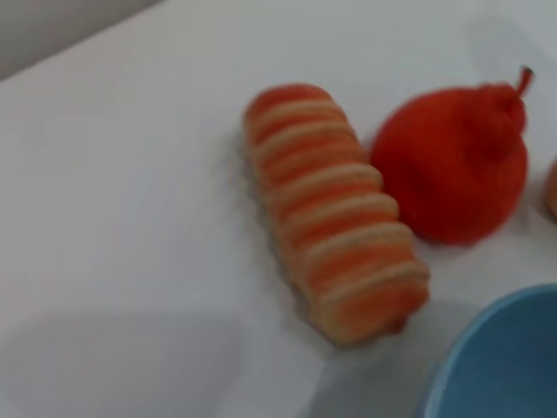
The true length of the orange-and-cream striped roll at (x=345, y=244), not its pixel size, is 0.141 m.
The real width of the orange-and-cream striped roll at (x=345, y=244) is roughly 0.057 m.
